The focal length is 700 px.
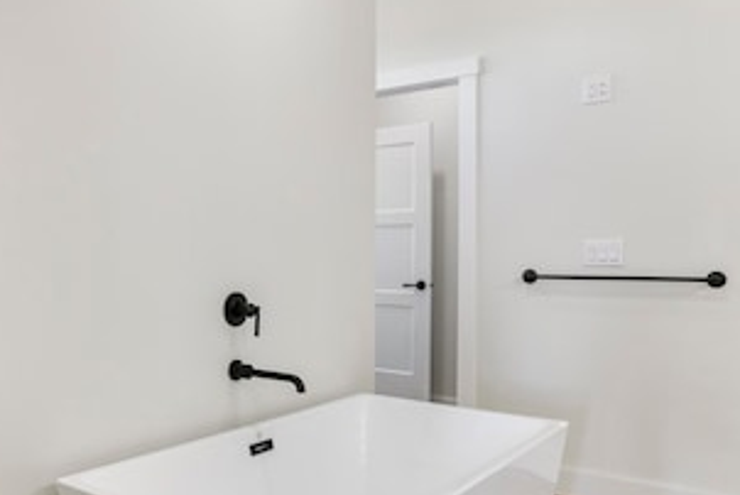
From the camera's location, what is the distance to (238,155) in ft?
7.61

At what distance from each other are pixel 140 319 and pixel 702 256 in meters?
2.43

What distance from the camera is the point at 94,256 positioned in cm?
178

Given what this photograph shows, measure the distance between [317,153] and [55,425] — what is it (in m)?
1.47

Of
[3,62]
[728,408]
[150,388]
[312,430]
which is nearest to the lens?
[3,62]

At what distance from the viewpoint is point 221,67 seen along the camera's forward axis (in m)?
2.26

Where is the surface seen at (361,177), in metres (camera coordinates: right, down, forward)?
(-0.06, -0.29, 3.00)

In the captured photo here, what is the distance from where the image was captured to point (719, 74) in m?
3.27

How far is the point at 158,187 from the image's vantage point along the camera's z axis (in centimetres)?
200

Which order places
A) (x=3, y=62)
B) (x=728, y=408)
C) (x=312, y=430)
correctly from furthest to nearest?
(x=728, y=408), (x=312, y=430), (x=3, y=62)

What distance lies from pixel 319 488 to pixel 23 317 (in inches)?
44.2

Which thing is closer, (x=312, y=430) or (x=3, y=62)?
(x=3, y=62)

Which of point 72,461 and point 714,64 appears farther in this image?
point 714,64

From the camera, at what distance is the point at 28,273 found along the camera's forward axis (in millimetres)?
1606

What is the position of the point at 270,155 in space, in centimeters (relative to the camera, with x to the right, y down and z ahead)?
(-37, -32, 247)

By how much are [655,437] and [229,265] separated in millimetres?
2137

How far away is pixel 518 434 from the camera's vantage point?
230 cm

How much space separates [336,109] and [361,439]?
1291mm

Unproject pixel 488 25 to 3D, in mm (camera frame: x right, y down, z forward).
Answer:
(547, -1101, 3771)

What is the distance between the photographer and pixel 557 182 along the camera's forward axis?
141 inches

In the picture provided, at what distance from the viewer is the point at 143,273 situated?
193 cm

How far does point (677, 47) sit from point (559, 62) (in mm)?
479

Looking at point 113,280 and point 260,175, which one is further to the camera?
point 260,175
